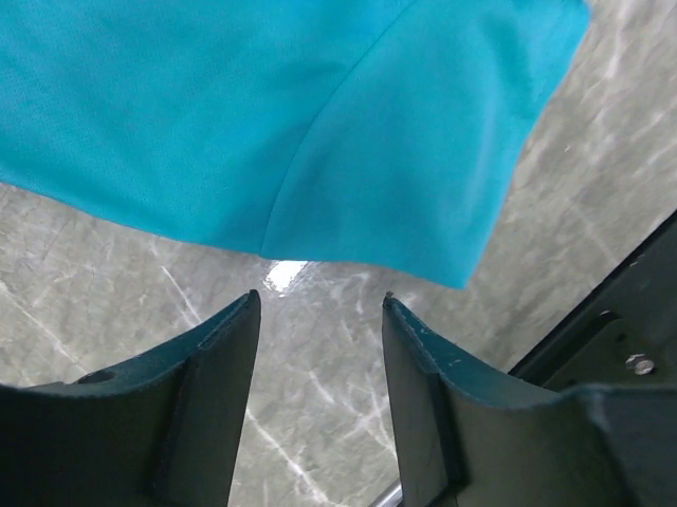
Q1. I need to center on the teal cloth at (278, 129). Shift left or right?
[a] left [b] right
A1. [a] left

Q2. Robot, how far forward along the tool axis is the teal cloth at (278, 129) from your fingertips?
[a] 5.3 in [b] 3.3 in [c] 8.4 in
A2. [b] 3.3 in

